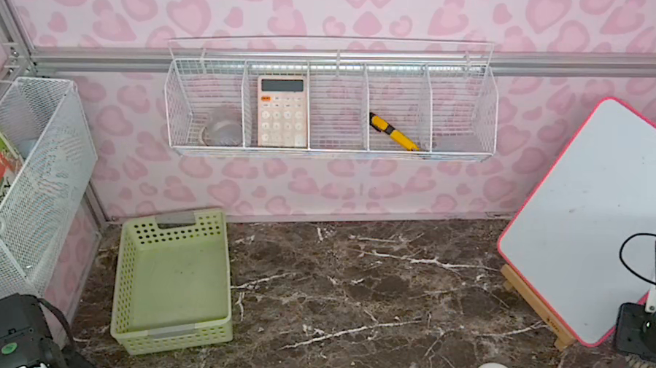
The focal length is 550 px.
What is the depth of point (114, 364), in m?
1.00
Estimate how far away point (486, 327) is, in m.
1.05
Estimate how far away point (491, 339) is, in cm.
103.1
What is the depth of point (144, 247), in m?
1.17
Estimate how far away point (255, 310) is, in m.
1.08
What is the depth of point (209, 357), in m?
1.01
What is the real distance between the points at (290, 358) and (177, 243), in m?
0.38
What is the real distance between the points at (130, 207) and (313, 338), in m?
0.55
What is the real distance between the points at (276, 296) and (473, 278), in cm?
40.8
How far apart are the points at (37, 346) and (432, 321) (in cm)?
70.2
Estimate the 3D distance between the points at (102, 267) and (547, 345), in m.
0.91
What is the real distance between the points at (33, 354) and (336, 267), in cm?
67.9
